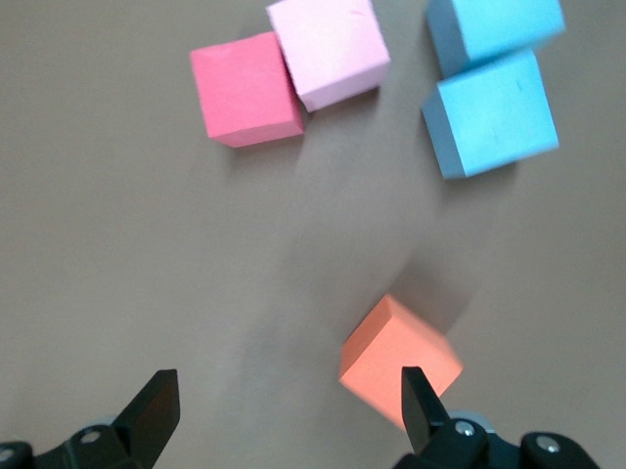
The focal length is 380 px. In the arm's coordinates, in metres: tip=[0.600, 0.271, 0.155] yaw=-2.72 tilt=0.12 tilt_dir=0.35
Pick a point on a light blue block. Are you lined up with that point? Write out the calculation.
Light blue block: at (487, 116)
Where the gripper would land: (323, 286)
Gap right in the image ≈ 0.111 m
Gap up in the image ≈ 0.125 m
Image right, in the arm's axes = (cos(yaw), sin(yaw)) = (cos(-2.72), sin(-2.72)) = (-0.912, -0.409)
Image up, in the arm's axes = (-sin(yaw), cos(yaw)) = (0.409, -0.912)
Move = gap right × image right + gap up × image up = 0.111 × (-0.912, -0.409) + 0.125 × (0.409, -0.912) = (-0.050, -0.159) m
Target = tip + move = (0.600, 0.271) + (-0.050, -0.159) = (0.550, 0.112) m
Distance to move = √((-0.050)² + (-0.159)²) = 0.167 m
Lined up (within 0.02 m)? 0.167 ≥ 0.02, so no
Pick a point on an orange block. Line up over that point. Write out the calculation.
Orange block: at (392, 339)
Where the gripper would land: (323, 286)
Gap right in the image ≈ 0.053 m
Gap up in the image ≈ -0.024 m
Image right, in the arm's axes = (cos(yaw), sin(yaw)) = (cos(-2.72), sin(-2.72)) = (-0.912, -0.409)
Image up, in the arm's axes = (-sin(yaw), cos(yaw)) = (0.409, -0.912)
Move = gap right × image right + gap up × image up = 0.053 × (-0.912, -0.409) + (-0.024) × (0.409, -0.912) = (-0.058, 0.000) m
Target = tip + move = (0.600, 0.271) + (-0.058, 0.000) = (0.542, 0.271) m
Distance to move = √((-0.058)² + 0.000²) = 0.058 m
Lined up before moving (within 0.02 m)? 0.058 ≥ 0.02, so no
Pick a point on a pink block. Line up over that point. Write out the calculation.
Pink block: at (248, 102)
Where the gripper would land: (323, 286)
Gap right in the image ≈ -0.043 m
Gap up in the image ≈ 0.140 m
Image right, in the arm's axes = (cos(yaw), sin(yaw)) = (cos(-2.72), sin(-2.72)) = (-0.912, -0.409)
Image up, in the arm's axes = (-sin(yaw), cos(yaw)) = (0.409, -0.912)
Move = gap right × image right + gap up × image up = -0.043 × (-0.912, -0.409) + 0.140 × (0.409, -0.912) = (0.096, -0.110) m
Target = tip + move = (0.600, 0.271) + (0.096, -0.110) = (0.696, 0.161) m
Distance to move = √(0.096² + (-0.110)²) = 0.146 m
Lined up before moving (within 0.02 m)? 0.146 ≥ 0.02, so no
